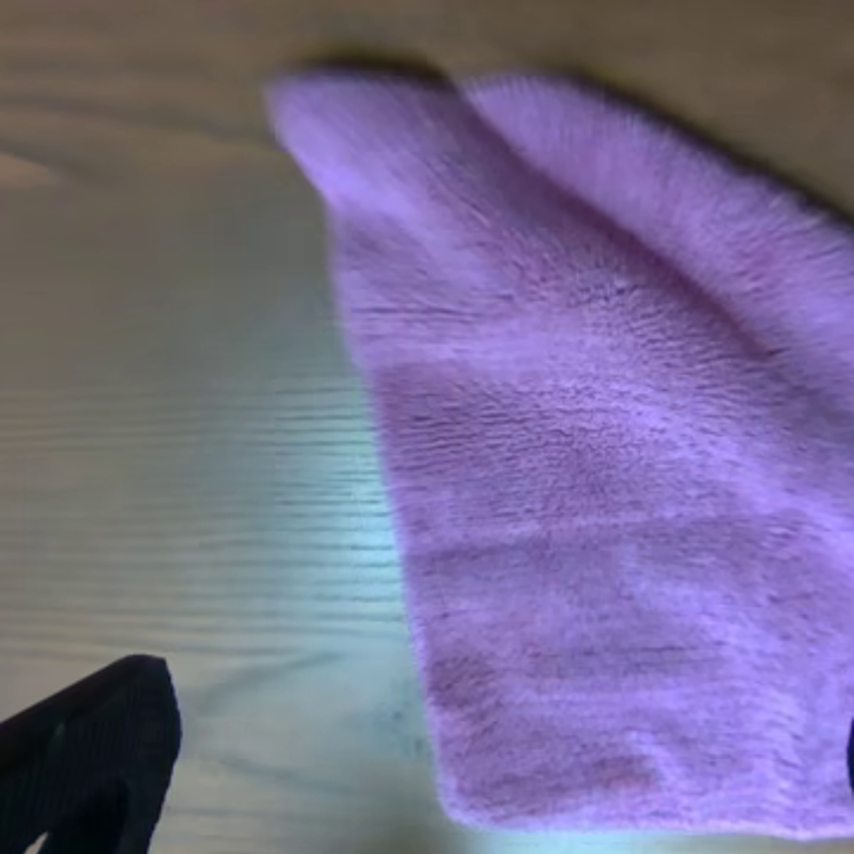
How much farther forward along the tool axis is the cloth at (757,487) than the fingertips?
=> approx. 15.5 cm
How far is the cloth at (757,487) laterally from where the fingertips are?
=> 8.5 cm right
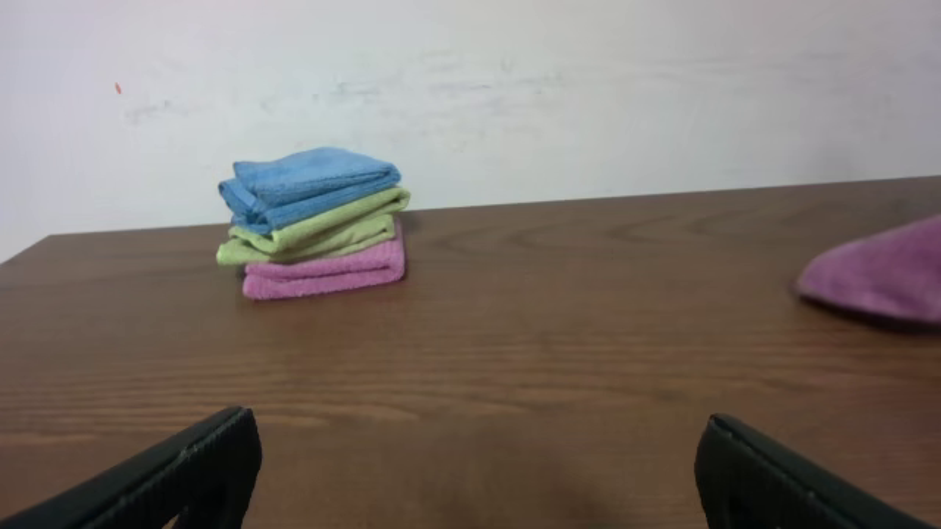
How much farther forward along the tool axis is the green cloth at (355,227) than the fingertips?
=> approx. 38.0 cm
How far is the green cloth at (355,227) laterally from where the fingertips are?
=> 12.1 cm left
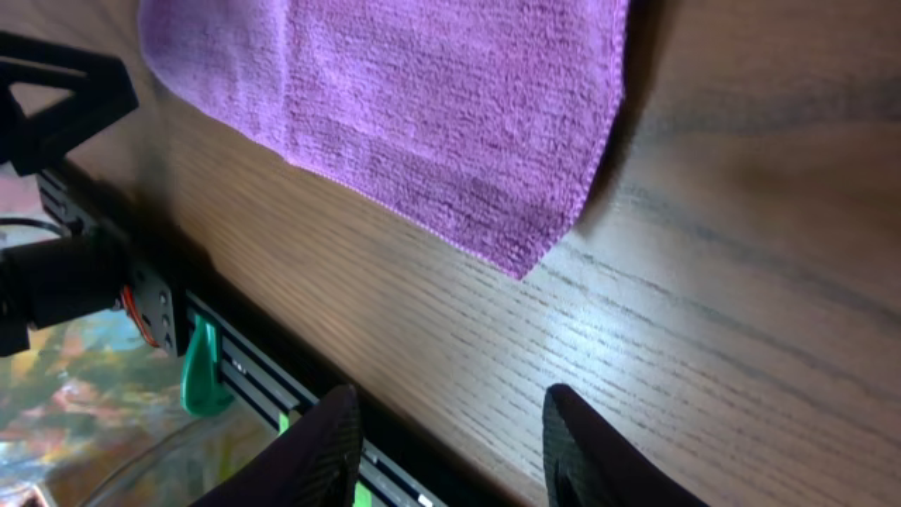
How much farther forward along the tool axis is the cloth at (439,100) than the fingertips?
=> approx. 10.3 cm
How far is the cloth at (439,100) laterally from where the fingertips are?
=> 0.3 cm left
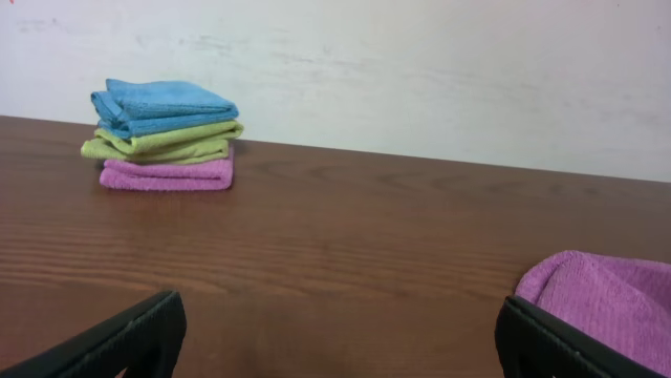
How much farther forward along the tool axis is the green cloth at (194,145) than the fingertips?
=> approx. 36.4 cm
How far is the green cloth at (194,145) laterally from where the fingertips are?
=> 19.4 cm left
